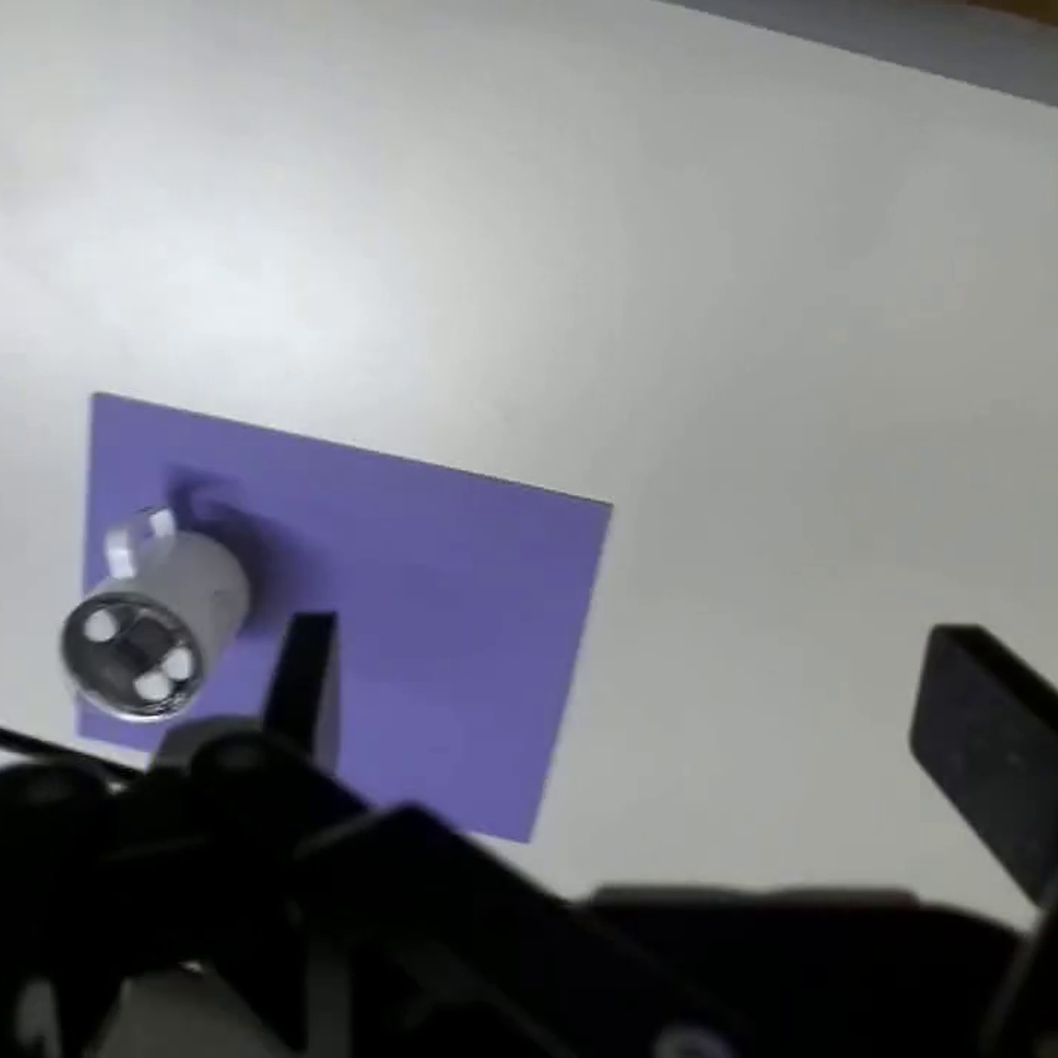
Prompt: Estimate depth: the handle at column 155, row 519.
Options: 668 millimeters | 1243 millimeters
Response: 668 millimeters

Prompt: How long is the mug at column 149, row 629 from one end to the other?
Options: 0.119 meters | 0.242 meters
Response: 0.119 meters

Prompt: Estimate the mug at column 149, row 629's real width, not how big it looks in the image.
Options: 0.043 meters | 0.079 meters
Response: 0.079 meters

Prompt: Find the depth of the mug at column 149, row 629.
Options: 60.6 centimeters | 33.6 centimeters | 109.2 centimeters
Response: 60.6 centimeters

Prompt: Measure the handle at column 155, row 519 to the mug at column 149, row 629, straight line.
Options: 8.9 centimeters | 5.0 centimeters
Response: 8.9 centimeters

